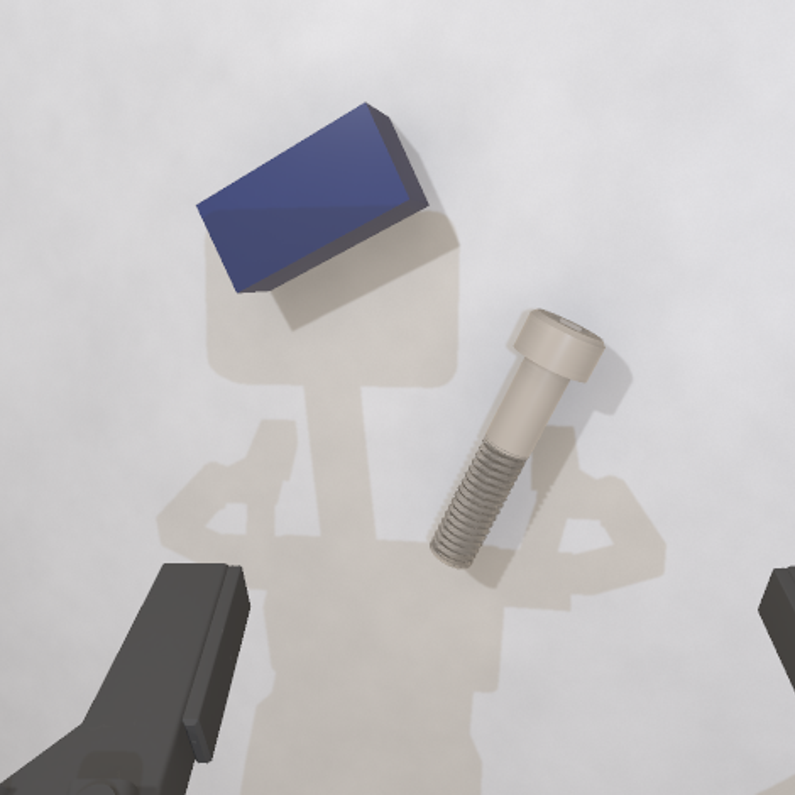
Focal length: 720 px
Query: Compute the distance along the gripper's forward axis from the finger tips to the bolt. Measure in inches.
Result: 5.8 inches
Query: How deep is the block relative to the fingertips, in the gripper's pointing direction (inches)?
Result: 7.8 inches
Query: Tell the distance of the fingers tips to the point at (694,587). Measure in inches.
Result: 8.6 inches
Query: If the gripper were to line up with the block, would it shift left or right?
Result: left
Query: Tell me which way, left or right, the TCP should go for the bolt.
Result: right
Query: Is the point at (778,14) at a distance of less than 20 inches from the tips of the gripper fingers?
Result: yes
